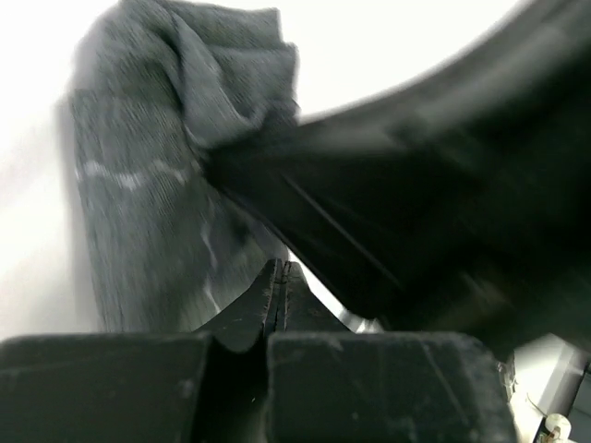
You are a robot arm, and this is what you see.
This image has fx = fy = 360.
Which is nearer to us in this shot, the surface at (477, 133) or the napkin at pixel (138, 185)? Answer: The surface at (477, 133)
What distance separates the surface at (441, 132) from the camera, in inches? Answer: 2.8 inches
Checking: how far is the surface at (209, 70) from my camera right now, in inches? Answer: 4.6 inches
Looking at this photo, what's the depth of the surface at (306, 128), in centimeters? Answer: 11.0 centimeters
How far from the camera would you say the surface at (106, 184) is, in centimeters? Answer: 11.2 centimeters
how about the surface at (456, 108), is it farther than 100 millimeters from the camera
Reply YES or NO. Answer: NO
